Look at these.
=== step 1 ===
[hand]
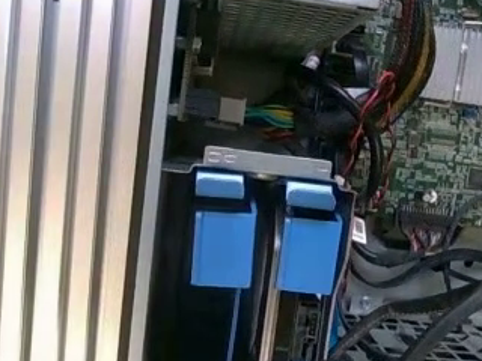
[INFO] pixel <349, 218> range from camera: 211 millimetres
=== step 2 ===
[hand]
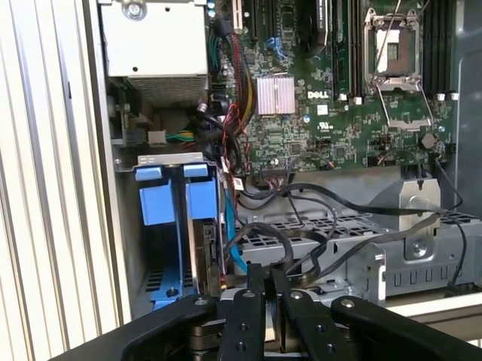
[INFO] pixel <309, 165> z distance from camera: 370 millimetres
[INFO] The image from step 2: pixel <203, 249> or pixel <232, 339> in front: pixel <232, 339>
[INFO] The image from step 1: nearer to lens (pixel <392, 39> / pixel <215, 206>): pixel <215, 206>
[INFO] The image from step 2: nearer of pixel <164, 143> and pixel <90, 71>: pixel <90, 71>
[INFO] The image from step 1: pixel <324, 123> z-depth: 286 millimetres
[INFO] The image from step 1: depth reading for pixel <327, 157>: 295 millimetres
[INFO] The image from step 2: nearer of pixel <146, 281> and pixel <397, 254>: pixel <146, 281>
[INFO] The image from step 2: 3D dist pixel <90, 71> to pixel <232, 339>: 173 millimetres
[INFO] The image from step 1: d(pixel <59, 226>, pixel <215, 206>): 172 millimetres
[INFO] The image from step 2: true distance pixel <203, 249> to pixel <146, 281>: 88 millimetres
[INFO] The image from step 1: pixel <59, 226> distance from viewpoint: 347 millimetres
